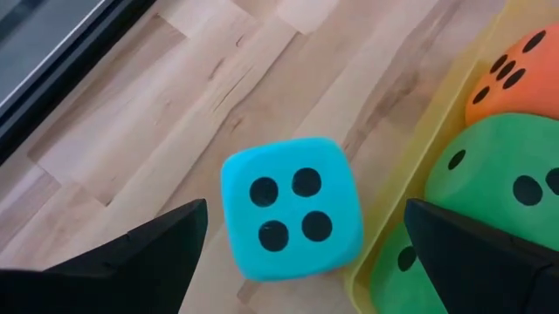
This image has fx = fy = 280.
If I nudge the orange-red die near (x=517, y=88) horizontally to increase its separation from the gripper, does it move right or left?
Right.
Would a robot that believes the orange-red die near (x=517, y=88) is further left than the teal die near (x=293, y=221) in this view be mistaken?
Yes.
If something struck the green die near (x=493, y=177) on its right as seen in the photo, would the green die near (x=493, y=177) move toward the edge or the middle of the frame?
The middle.
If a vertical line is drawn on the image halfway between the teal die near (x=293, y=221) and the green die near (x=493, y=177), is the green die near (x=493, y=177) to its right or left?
Right.
